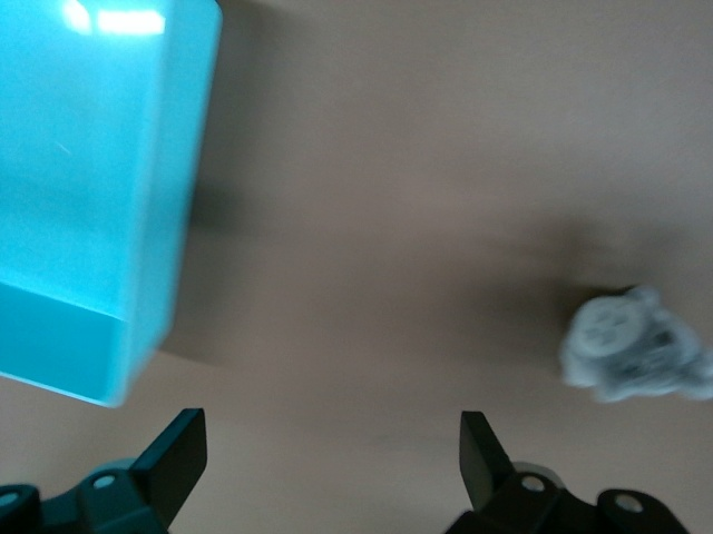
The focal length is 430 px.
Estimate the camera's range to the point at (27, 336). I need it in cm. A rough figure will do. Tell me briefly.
Somewhere near 37 cm.
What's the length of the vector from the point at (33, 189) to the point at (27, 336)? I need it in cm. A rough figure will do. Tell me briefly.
approx 13 cm
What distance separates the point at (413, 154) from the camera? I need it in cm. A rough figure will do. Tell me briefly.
35 cm, roughly.
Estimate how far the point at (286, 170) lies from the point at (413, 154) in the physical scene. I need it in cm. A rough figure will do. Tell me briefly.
Around 11 cm, point to point.
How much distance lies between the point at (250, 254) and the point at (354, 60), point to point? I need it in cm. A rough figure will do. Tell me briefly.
They're about 19 cm apart.
